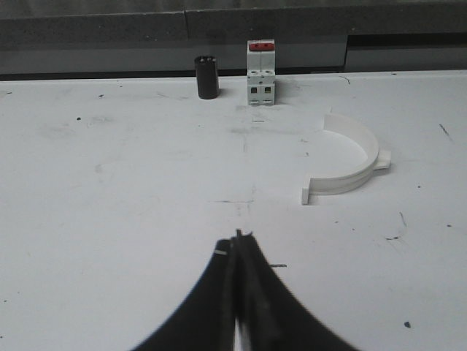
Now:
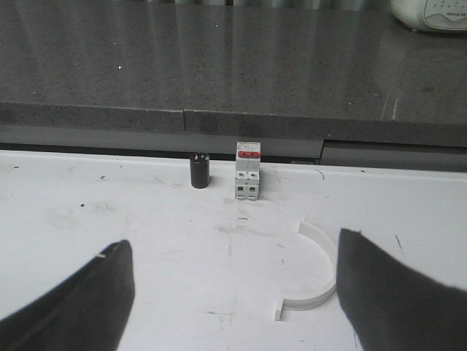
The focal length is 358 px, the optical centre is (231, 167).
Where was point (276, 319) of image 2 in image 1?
[303, 203]
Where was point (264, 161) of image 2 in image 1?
[280, 74]
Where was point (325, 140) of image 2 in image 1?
[349, 39]
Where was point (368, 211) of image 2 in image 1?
[404, 106]
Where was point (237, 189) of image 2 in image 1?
[250, 91]
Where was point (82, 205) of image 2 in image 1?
[79, 119]
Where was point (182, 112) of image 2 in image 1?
[184, 13]
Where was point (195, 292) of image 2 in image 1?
[206, 185]
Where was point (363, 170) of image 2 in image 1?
[394, 73]
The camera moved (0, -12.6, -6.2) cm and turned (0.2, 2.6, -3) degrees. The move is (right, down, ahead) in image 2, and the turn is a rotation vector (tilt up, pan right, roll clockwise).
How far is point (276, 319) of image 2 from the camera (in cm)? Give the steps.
Match in image 1: (303, 203)
Lens distortion: small
With the camera's turn undone = (303, 203) rotated by (-0.2, -2.6, 3) degrees = (284, 207)
Disparity in y = 207 - 319 = -112 px
Pixels from centre = 207 - 167 = 40 px
Depth = (focal length * move down - pixels from centre * move ahead) / disparity = (358 * (-12.6) - 40 * (-6.2)) / (-112) = (-4510.8 - (-248)) / (-112) = -4262.8 / (-112) = 38.1 cm
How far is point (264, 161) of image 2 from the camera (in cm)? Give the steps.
Match in image 1: (280, 74)
Lens distortion: small
With the camera's turn undone = (280, 74) rotated by (-0.2, -2.6, 3) degrees = (268, 78)
Disparity in y = 78 - 161 = -83 px
Pixels from centre = 78 - 167 = -89 px
Depth = (focal length * move down - pixels from centre * move ahead) / disparity = (358 * (-12.6) - (-89) * (-6.2)) / (-83) = (-4510.8 - 551.8) / (-83) = -5062.6 / (-83) = 61.0 cm
